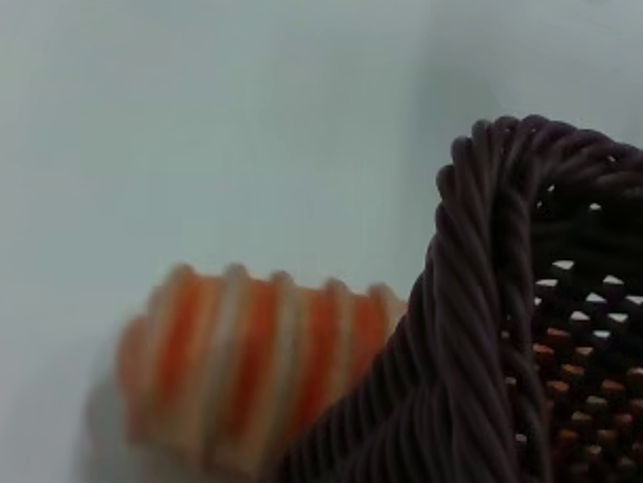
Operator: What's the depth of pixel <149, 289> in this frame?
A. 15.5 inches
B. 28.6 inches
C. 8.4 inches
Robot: A
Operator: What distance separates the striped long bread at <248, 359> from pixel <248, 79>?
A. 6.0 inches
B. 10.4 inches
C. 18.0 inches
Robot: A
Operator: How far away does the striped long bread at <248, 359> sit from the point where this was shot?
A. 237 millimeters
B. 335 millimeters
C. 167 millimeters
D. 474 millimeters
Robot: B
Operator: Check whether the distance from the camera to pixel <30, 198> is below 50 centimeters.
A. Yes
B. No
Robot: A
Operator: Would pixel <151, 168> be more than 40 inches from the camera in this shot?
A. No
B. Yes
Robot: A
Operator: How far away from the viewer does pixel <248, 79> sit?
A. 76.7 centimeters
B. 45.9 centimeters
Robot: B
